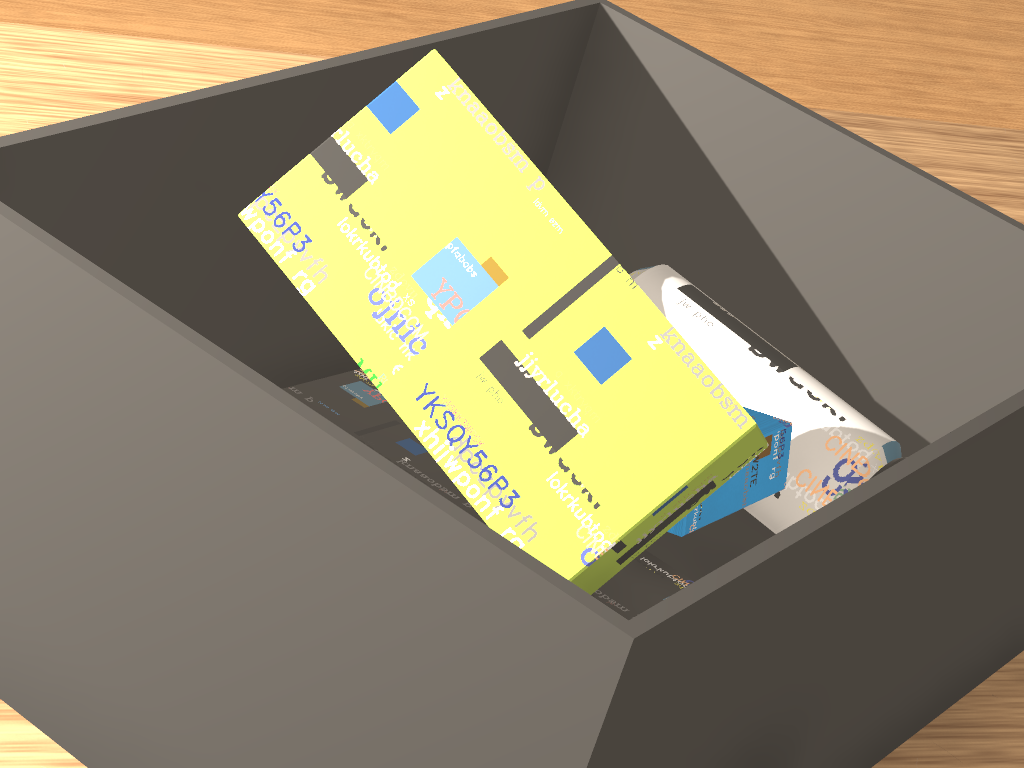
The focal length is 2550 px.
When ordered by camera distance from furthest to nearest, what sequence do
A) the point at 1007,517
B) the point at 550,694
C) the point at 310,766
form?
the point at 1007,517, the point at 310,766, the point at 550,694

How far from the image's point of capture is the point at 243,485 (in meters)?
0.785

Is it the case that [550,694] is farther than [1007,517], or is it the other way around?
[1007,517]

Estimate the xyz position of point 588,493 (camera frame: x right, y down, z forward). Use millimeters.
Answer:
(26, 37, 865)

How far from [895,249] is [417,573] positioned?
0.397 m

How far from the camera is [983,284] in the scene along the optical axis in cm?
106.0

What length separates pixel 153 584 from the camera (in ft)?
2.691

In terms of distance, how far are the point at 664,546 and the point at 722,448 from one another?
227mm

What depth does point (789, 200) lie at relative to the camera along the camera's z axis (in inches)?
43.52

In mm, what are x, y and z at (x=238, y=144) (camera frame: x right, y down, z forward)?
(-104, -91, 969)

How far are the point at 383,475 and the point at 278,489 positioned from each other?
1.70 inches

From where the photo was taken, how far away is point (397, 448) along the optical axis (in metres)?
0.969

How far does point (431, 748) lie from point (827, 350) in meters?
0.403

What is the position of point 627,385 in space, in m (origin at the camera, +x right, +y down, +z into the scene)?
(0.039, 0.001, 0.870)

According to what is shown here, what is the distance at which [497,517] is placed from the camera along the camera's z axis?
87.0 centimetres

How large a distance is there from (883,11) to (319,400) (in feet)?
10.202

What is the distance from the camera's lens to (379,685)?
772mm

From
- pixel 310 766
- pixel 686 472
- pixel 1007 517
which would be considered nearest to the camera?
pixel 310 766

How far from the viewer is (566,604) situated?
720 millimetres

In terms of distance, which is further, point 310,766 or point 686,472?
point 686,472

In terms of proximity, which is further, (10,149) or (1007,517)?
(1007,517)

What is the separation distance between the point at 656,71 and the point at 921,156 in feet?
1.538

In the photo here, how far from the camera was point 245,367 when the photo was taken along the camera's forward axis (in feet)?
2.553
